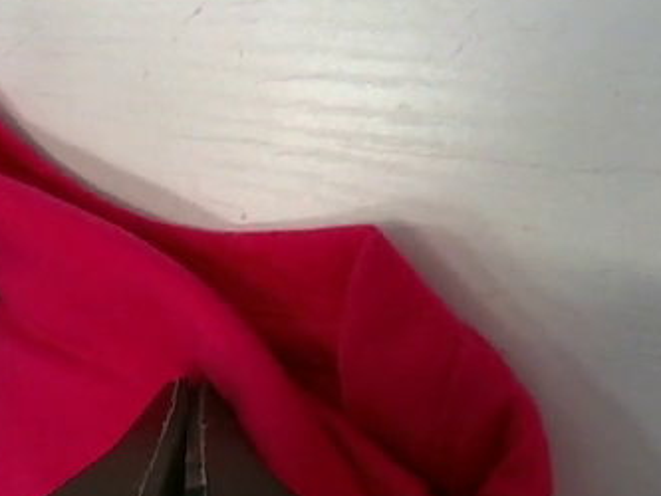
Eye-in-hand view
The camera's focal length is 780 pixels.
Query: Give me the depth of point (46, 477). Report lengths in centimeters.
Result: Roughly 17 centimeters from the viewpoint.
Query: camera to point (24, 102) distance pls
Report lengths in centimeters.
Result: I'd estimate 19 centimeters.
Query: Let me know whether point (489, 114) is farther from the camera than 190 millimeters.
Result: No
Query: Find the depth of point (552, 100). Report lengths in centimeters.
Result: Depth: 10 centimeters.
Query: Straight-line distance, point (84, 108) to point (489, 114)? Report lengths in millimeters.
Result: About 98 millimeters, straight-line.
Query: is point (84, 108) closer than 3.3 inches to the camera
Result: No
